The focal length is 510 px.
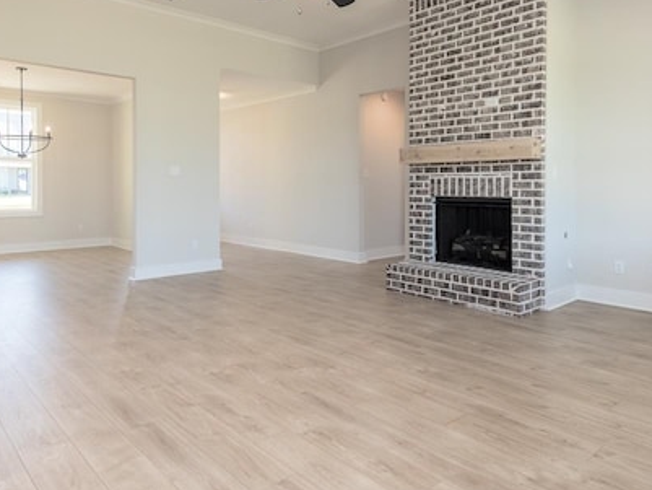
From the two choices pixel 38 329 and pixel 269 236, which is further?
pixel 269 236

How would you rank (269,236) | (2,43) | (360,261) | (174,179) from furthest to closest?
(269,236) → (360,261) → (174,179) → (2,43)

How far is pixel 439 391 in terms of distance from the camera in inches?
111

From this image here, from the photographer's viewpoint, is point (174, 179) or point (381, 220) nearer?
point (174, 179)

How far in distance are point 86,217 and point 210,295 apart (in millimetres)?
5404

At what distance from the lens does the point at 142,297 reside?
16.8 ft

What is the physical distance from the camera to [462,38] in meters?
4.97

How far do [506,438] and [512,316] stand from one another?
2.21 meters

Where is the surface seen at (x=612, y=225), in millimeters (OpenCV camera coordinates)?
(2629, -186, 4771)

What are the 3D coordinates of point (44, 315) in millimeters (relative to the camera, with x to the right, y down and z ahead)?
(-2409, 593, 4390)

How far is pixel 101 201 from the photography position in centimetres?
951

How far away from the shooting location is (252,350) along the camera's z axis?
3487 mm

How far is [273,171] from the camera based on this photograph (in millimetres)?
8646

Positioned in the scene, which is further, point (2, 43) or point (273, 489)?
point (2, 43)

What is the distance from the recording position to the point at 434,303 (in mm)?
4852

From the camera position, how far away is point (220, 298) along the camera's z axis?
504 cm

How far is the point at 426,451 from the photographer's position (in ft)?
7.18

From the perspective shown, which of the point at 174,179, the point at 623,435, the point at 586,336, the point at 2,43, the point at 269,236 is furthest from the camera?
the point at 269,236

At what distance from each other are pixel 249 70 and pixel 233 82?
85 cm

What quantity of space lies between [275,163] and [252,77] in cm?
184

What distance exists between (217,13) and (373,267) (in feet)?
12.3

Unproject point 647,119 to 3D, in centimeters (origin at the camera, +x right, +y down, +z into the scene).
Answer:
(280, -110, 448)

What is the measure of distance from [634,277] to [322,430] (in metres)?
3.65
